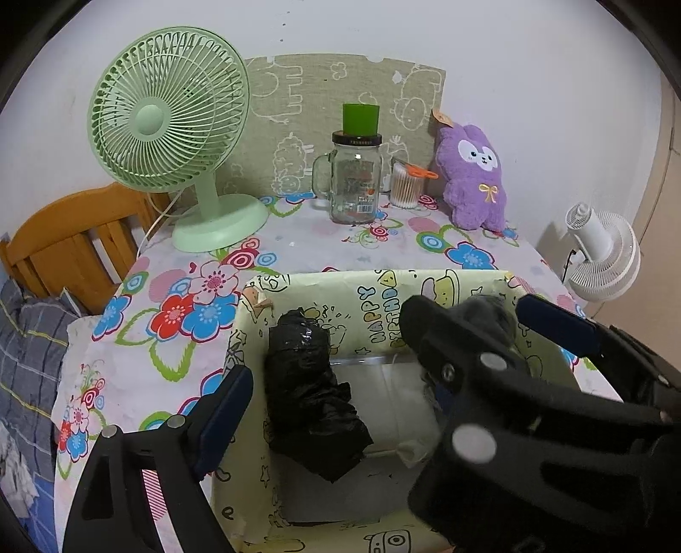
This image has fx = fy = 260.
Distance of the spot at [270, 467] from the lens? Give it in m. Answer: 0.117 meters
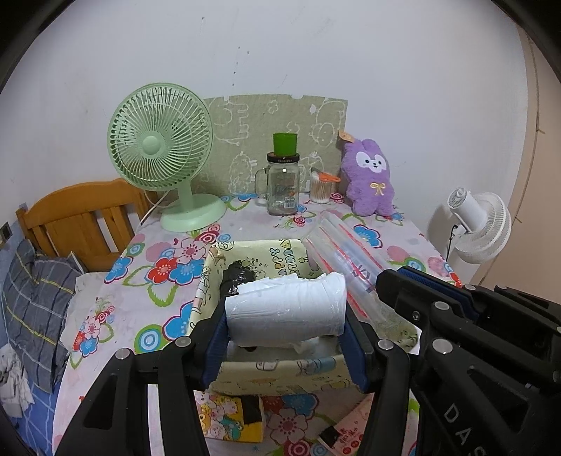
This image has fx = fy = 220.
Distance of the spot at [171, 220] from the lens? Give it in m. Answer: 0.452 meters
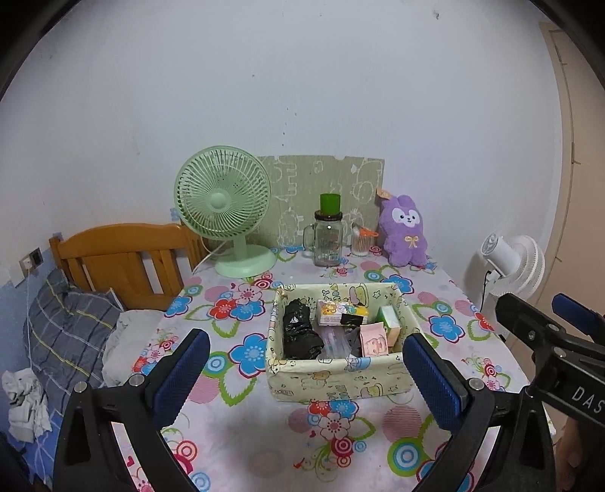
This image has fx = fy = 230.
Distance of the spot at [298, 243] from the lens? Give it in m. Answer: 0.735 meters
